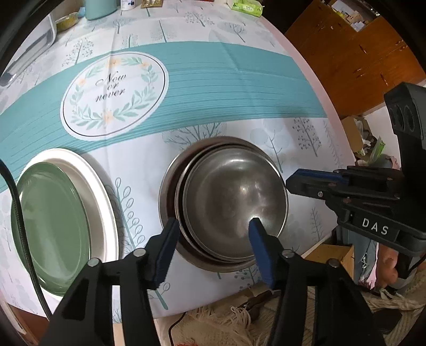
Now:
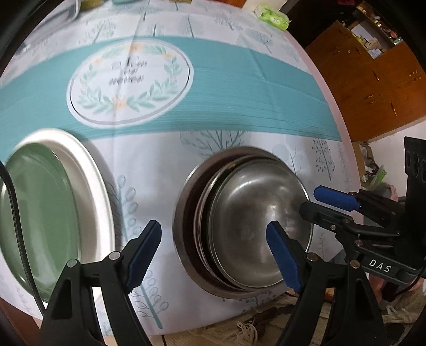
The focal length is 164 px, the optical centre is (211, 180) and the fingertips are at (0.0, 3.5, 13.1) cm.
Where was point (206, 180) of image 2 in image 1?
[182, 170]
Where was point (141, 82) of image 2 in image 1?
[123, 94]
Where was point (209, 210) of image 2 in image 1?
[182, 195]
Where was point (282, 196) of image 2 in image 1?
[255, 176]
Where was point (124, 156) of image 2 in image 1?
[117, 161]
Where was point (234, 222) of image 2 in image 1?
[211, 204]
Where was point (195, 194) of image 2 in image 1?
[174, 183]
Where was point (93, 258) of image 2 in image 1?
[102, 251]
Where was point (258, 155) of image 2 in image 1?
[227, 143]
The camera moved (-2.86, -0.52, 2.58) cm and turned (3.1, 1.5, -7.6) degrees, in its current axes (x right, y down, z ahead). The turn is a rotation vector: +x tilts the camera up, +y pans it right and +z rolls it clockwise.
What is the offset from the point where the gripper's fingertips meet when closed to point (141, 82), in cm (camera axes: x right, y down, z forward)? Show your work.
Match in image 1: (123, 94)
Lens distortion: too large to triangulate
Depth by eye ≈ 18.6 cm
Right of the camera ≈ -10.0 cm
Down from the camera ≈ -13.8 cm
Offset = (right, down, depth) - fingertips = (-10.0, -13.8, 18.6) - (0.0, 3.5, 13.1) = (-10.0, -17.3, 5.5) cm
If I closed now, would that point be between the fingertips? no
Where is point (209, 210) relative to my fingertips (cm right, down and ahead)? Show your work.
Match in image 1: (182, 195)
Lens distortion: small
Without the rotation = (182, 195) rotated by (-3.1, -1.5, 7.6) degrees = (175, 200)
Shift in x = 175 - 209 = -34 px
Pixels from centre = 175 - 211 = -36 px
Depth = (focal length × move right - pixels from centre × move ahead) / shift = (164 × (-2.86) - (-36) × 2.58) / (-34) = (-469.04 - (-92.88)) / (-34) = -376.16 / (-34) = 11.1 cm
Right of the camera = (x - centre x) × depth / focal length = (209 - 211) × 11.1 / 164 = -0.1 cm
Down from the camera = (y - centre y) × depth / focal length = (210 - 180) × 11.1 / 164 = 2.0 cm
Offset = (right, down, depth) - fingertips = (-0.1, 2.0, 11.1) - (0.0, 3.5, 13.1) = (-0.1, -1.5, -2.0) cm
If I closed now, would that point be between the fingertips? no
